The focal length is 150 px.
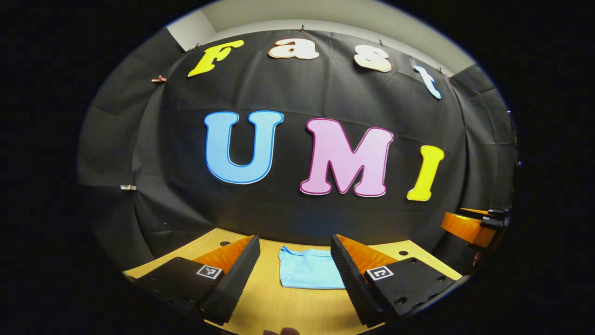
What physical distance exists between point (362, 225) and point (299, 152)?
1.455ft

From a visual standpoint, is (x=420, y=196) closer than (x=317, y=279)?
No

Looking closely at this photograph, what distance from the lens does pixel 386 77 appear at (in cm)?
46.2

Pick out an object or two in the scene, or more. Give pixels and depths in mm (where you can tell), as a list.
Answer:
- wooden table (278,307)
- light blue shirt (309,270): 425 mm

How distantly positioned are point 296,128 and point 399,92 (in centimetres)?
52.5

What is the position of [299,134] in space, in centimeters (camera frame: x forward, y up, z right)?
(51.5, 14.4, 1.0)

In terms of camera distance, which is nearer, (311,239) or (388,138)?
(388,138)

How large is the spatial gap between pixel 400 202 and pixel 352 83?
0.618m

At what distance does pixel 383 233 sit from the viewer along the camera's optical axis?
0.560 metres

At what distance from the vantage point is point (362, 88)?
0.492m

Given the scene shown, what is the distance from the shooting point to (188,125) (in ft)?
1.665

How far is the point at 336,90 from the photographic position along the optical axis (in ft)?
1.643

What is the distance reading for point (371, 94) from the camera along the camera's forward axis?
48.8cm

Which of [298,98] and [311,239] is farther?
[311,239]

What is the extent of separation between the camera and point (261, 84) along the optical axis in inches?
19.81

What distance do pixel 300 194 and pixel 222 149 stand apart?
36.1cm

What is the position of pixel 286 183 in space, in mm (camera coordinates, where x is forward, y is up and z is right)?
(535, -55, -37)

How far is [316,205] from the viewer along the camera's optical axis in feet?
1.790
